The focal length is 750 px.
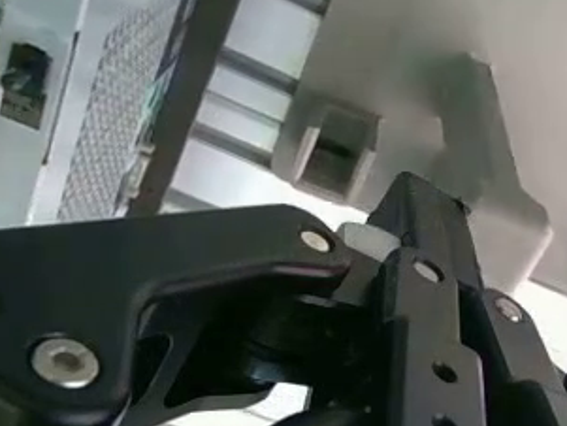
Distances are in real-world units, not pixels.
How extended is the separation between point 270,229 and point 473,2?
0.228m

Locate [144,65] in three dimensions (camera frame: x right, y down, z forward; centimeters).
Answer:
(-4.7, -5.0, 26.6)

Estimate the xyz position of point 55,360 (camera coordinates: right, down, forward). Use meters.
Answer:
(-0.023, 0.015, 0.077)

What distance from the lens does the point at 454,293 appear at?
12.3cm

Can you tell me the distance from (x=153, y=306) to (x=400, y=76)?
0.258m

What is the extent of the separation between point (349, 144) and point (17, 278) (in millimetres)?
263

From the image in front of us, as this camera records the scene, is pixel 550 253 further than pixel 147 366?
Yes

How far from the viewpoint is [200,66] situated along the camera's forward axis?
33.1 centimetres

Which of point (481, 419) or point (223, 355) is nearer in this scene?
point (481, 419)

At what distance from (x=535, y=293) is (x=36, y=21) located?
11.52 inches

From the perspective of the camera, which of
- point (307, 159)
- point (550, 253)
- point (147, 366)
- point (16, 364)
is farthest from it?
point (550, 253)

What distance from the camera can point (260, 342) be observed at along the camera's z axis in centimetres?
11.6

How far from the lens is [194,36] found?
1.065 feet

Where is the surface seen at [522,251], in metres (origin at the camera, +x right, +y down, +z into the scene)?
(0.069, 0.011, 0.209)

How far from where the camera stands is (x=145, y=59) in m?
0.261

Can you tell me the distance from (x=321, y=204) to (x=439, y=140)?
0.068 m

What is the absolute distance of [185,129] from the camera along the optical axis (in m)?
0.345

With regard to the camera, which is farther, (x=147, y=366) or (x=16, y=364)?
(x=147, y=366)

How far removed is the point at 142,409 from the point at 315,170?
0.761 feet

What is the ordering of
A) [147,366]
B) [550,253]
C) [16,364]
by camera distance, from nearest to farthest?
[16,364] < [147,366] < [550,253]

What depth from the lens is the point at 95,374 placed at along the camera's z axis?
3.02 inches

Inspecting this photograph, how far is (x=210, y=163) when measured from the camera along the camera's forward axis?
0.372 meters

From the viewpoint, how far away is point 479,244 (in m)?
0.209
